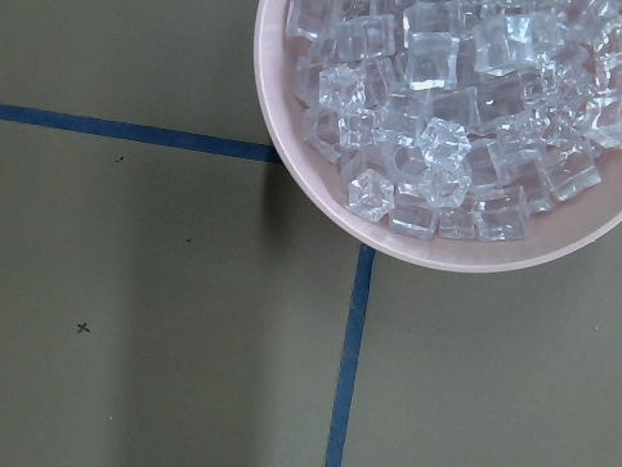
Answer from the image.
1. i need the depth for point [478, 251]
Somewhere near 0.295 metres.
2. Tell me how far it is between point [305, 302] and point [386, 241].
The distance is about 0.098 metres.
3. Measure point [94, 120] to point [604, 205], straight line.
That's roughly 0.298 metres.
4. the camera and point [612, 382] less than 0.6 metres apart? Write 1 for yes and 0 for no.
1
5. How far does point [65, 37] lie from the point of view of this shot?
I'd say 0.375 metres.
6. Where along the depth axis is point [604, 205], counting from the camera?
0.286 metres from the camera.
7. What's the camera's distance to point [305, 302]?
It's 0.373 metres away.
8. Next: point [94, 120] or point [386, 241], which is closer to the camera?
Point [386, 241], it seems.
